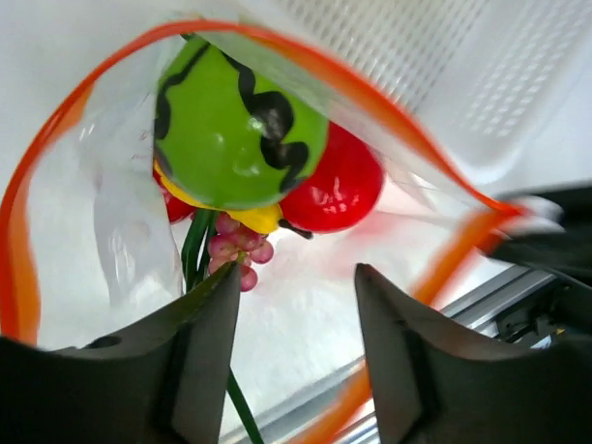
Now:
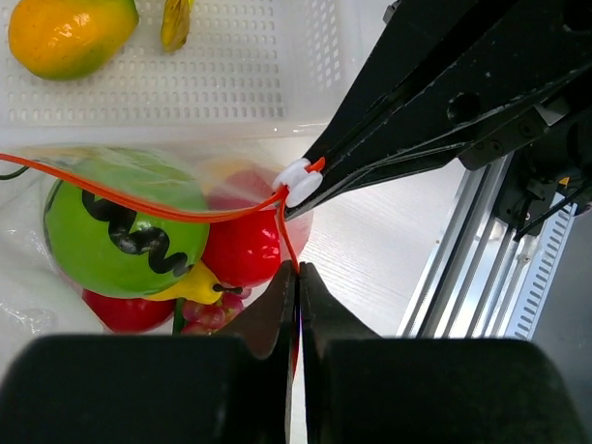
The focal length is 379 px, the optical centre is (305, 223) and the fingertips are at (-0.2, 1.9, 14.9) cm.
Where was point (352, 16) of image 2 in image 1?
[569, 81]
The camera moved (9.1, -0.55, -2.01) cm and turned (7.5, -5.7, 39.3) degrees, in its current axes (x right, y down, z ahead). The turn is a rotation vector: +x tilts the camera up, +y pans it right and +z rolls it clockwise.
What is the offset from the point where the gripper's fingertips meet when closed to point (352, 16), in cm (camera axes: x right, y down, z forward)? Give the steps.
Same point in image 1: (569, 81)
Lens distortion: small
Corrected for the turn = (569, 81) rotated by (-7.5, 5.7, -39.3) degrees = (469, -18)
Parallax in x = 469 - 352 = 117 px
Pixels from centre = 469 - 305 = 164 px
Depth = (focal length * move right - pixels from centre * move ahead) / parallax = (379 * 9.1 - 164 * (-2.01)) / 117 = (3448.9 - (-329.64)) / 117 = 3778.54 / 117 = 32.3 cm
Right of the camera ~ 4.1 cm
Down from the camera ~ -17.8 cm
From the fingertips = (right, down, depth) - fingertips = (4.1, -17.8, 32.3) - (-0.2, 1.9, 14.9) = (4.3, -19.7, 17.4) cm
Between the fingers? no
